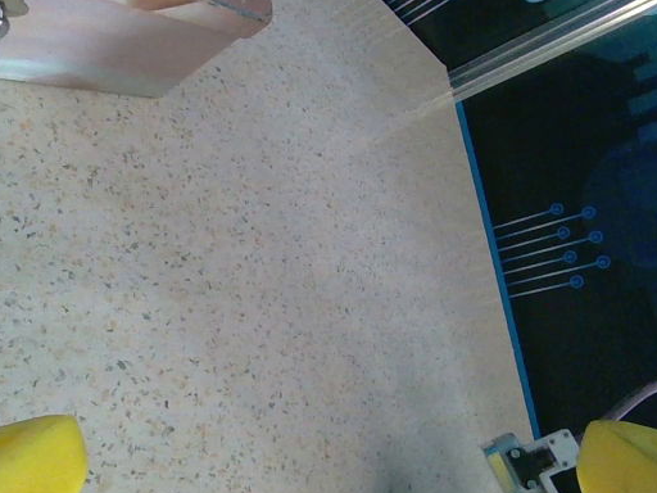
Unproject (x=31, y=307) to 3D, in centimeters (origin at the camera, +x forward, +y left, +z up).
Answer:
(19.6, 11.9, -2.4)

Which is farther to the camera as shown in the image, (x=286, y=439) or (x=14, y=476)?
(x=286, y=439)

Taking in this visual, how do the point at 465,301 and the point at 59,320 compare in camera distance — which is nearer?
the point at 59,320

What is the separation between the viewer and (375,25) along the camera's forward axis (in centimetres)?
60.3

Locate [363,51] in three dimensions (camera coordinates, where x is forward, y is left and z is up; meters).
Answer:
(0.549, -0.038, 0.211)

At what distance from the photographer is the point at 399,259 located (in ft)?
1.555

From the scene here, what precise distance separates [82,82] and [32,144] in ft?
0.135

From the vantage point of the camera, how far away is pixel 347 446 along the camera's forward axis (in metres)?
0.331

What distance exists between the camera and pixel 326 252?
1.240 feet

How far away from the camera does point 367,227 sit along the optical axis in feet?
1.444

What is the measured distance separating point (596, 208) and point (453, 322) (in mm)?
329

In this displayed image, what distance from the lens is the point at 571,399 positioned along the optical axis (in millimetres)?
684

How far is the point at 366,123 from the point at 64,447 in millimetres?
452

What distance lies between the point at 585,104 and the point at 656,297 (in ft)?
0.962

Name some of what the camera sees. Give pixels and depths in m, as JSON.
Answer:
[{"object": "tin", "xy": [105, 50], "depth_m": 0.215}]

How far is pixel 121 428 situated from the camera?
21.1cm

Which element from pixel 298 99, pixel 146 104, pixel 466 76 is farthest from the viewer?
pixel 466 76

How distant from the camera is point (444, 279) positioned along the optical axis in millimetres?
548
